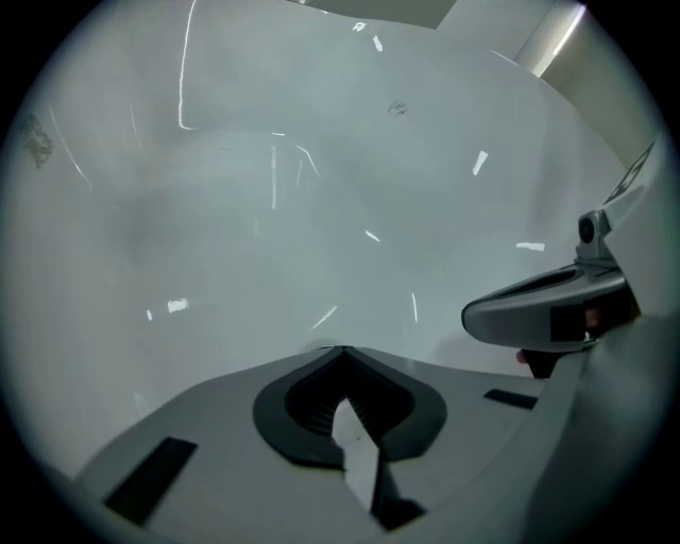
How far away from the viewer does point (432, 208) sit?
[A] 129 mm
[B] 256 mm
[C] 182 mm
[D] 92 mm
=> [B] 256 mm
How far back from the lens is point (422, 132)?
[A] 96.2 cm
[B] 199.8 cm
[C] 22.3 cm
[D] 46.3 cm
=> [C] 22.3 cm
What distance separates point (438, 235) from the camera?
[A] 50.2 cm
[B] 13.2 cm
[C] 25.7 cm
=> [C] 25.7 cm
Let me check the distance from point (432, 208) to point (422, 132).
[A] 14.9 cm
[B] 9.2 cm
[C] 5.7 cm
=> [A] 14.9 cm
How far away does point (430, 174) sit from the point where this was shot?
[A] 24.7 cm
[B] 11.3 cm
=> [A] 24.7 cm
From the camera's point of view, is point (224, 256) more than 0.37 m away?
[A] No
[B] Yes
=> [A] No
